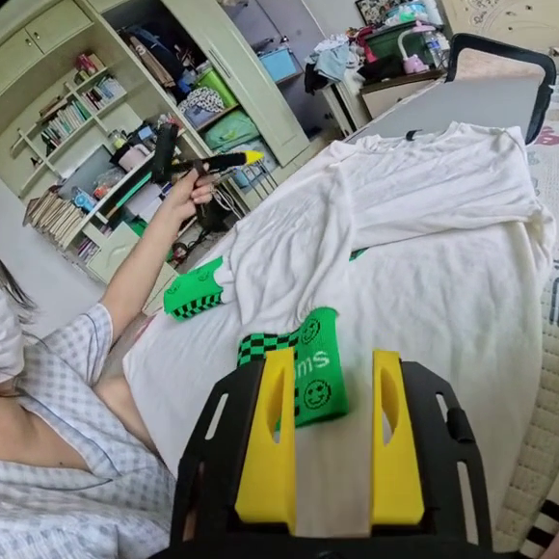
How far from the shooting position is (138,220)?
2267 mm

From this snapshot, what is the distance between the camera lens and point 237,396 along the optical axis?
8.9 cm

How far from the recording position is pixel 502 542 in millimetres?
65

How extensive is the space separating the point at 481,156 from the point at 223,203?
1687mm

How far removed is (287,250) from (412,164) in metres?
0.249

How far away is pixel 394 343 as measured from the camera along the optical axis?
0.191 meters

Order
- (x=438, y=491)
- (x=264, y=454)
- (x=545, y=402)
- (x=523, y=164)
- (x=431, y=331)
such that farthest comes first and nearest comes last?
1. (x=523, y=164)
2. (x=431, y=331)
3. (x=545, y=402)
4. (x=264, y=454)
5. (x=438, y=491)

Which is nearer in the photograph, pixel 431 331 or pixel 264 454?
pixel 264 454

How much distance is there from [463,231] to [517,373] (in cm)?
15.9

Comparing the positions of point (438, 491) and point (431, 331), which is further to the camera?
point (431, 331)

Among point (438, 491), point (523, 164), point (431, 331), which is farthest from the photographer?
point (523, 164)

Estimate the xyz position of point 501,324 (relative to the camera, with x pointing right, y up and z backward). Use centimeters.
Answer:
(15.6, -2.2, -15.0)

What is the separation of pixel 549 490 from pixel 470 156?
42.3 centimetres

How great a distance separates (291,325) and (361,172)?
34.3 centimetres

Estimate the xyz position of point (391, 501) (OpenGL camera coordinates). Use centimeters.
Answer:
(2.5, -5.1, -4.5)

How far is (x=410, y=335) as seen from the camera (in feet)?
0.615

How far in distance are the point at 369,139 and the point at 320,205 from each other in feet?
0.958

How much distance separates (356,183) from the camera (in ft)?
1.459

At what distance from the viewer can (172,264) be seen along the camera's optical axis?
2.692 meters

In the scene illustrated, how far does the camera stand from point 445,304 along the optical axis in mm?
188

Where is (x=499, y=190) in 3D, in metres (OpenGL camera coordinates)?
(0.235, 0.120, -0.243)

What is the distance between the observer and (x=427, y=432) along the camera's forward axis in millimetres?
63

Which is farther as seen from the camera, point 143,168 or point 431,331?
point 143,168
